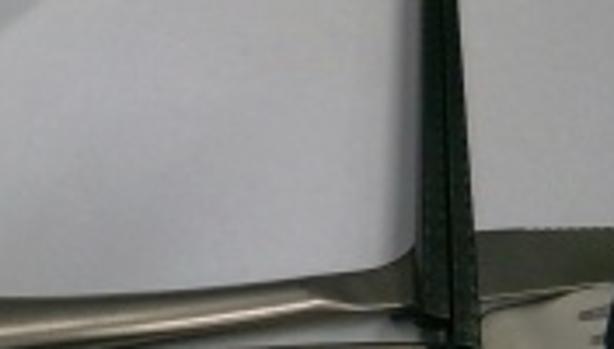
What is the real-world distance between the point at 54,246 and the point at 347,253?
6.7 cm

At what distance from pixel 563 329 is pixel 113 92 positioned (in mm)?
121

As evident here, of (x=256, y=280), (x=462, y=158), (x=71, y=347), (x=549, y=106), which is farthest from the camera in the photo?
(x=549, y=106)

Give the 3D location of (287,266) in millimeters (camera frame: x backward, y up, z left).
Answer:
(-174, -21, 5)

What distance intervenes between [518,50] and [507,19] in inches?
0.58

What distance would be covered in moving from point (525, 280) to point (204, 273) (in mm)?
72

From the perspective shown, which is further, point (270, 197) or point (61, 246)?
point (270, 197)

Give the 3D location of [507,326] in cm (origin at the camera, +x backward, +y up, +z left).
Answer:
(-17.3, -3.3, -4.2)

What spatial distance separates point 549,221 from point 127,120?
0.108m

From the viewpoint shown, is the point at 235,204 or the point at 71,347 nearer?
the point at 71,347

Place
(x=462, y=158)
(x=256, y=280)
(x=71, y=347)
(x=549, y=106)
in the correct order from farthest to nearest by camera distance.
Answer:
(x=549, y=106) > (x=462, y=158) > (x=256, y=280) > (x=71, y=347)

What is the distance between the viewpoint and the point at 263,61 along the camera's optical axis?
0.215 metres

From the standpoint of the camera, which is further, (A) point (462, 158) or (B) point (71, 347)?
(A) point (462, 158)

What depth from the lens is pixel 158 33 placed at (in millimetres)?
213

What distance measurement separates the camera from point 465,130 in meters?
0.204

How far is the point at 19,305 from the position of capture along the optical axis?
0.487 feet

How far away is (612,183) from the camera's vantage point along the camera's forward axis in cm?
21.3

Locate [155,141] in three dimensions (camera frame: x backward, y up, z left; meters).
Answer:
(-0.188, 0.008, 0.039)

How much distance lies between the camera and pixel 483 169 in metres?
0.206

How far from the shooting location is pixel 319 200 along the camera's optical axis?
188 mm

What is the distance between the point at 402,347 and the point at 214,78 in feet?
0.290

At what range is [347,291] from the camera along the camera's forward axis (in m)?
0.169

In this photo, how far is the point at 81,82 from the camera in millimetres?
196
